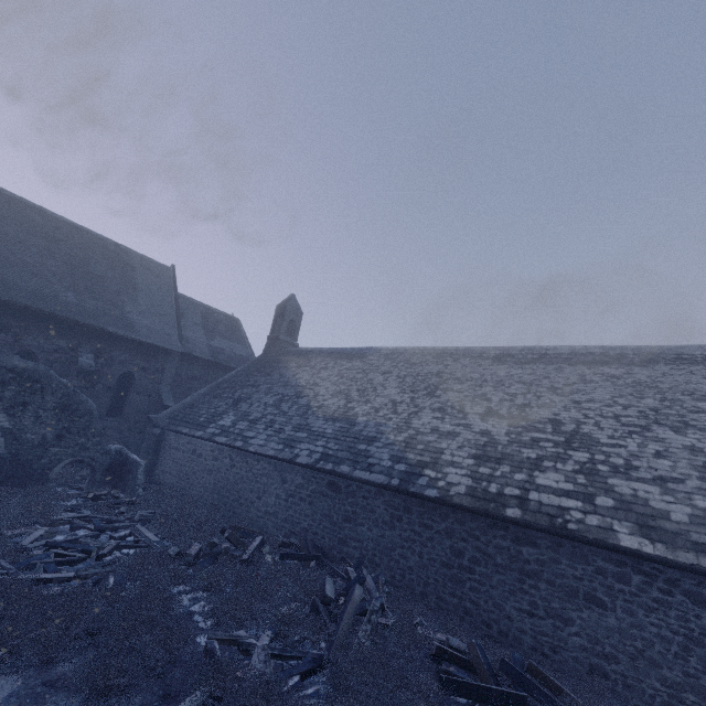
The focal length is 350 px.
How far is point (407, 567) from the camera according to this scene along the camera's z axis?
30.8 ft

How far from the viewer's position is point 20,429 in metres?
12.5

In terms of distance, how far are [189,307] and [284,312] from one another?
7.05 m

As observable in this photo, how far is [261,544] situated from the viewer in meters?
10.7

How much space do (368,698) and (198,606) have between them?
3.65 m

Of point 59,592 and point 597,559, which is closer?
point 59,592

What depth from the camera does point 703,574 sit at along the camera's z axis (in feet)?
20.5

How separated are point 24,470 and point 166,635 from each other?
10.9 meters

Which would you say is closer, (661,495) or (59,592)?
(59,592)

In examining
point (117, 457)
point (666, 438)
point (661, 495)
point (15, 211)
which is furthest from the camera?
point (15, 211)

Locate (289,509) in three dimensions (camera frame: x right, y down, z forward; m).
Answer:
(-2.19, 5.40, 12.21)

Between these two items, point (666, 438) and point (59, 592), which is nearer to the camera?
point (59, 592)

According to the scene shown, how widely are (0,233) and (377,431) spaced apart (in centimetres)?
2016

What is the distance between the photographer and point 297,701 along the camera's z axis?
496 cm

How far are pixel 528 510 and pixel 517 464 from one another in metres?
1.50

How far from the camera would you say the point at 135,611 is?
21.1ft

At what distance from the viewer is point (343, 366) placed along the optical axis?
62.0 ft

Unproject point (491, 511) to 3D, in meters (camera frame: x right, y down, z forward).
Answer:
(3.31, 3.79, 8.45)

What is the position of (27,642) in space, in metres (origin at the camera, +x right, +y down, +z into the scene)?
(-4.95, 4.39, 5.36)

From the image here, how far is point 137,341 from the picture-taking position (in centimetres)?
1970

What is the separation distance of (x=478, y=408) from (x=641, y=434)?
175 inches

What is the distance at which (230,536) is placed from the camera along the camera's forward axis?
1011cm

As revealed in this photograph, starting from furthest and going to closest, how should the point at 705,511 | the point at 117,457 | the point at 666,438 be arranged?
1. the point at 117,457
2. the point at 666,438
3. the point at 705,511
